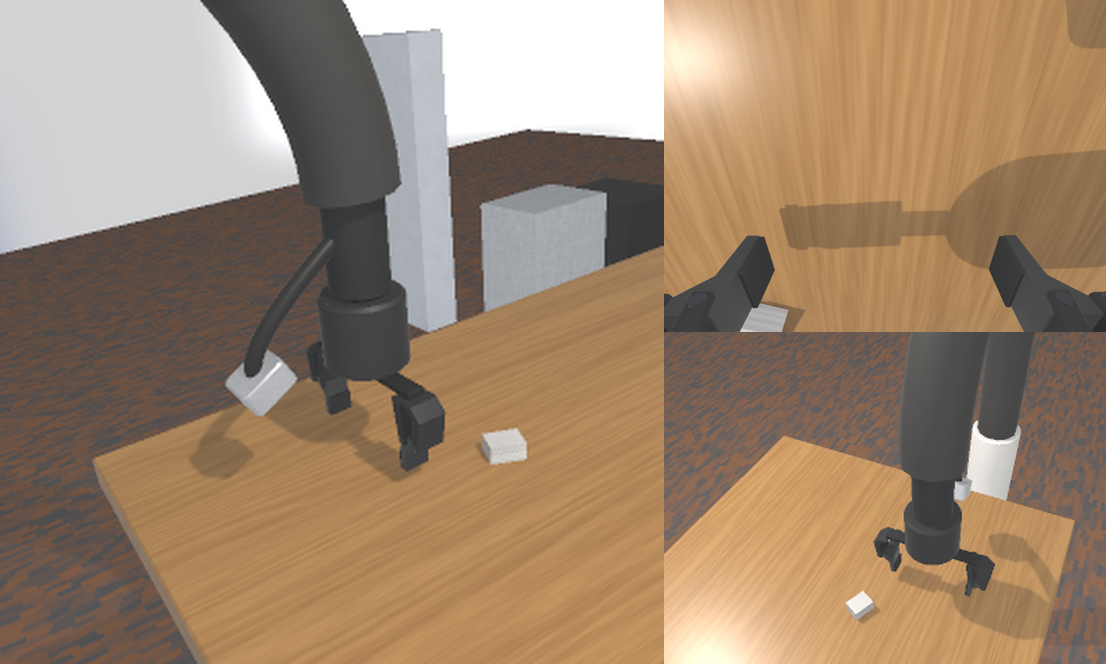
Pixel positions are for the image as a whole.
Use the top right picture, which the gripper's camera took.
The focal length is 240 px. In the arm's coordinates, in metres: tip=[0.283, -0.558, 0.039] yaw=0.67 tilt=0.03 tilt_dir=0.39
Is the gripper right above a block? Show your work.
Block: pixel (765, 319)
Where the gripper would land: (881, 228)
Offset right in the picture ≈ -0.068 m
Offset up in the picture ≈ -0.062 m
Picture right, in the arm's axes = (cos(yaw), sin(yaw)) = (cos(0.67), sin(0.67)) = (0.784, 0.621)
Picture up, in the arm's axes = (-sin(yaw), cos(yaw)) = (-0.621, 0.784)
Move = offset right · picture right + offset up · picture up = -0.068 · (0.784, 0.621) + (-0.062) · (-0.621, 0.784) = (-0.015, -0.091) m
Goal = tip + move = (0.283, -0.558) + (-0.015, -0.091) = (0.268, -0.649) m
Length of the move = √((-0.015)² + (-0.091)²) = 0.092 m
Lined up (within 0.02 m)? 0.092 ≥ 0.02, so no
